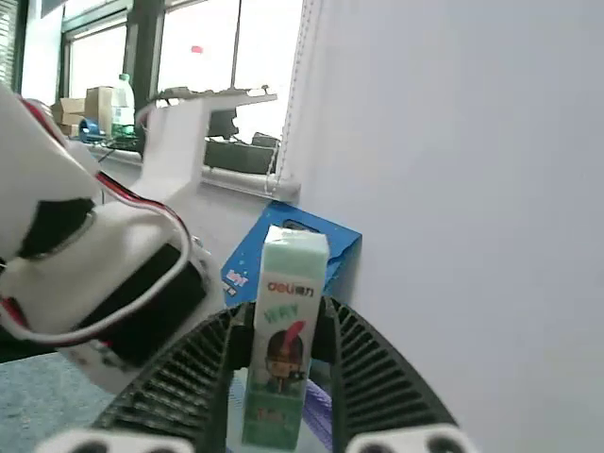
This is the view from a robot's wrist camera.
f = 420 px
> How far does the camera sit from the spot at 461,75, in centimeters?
Approx. 49.3 cm.
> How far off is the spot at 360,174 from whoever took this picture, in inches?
Approx. 23.3 in.
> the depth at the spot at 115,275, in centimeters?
Approx. 12.3 cm.
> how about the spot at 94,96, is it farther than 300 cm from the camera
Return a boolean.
False
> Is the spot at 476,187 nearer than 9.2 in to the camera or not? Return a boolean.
False
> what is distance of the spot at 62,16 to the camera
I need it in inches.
Approx. 83.4 in.
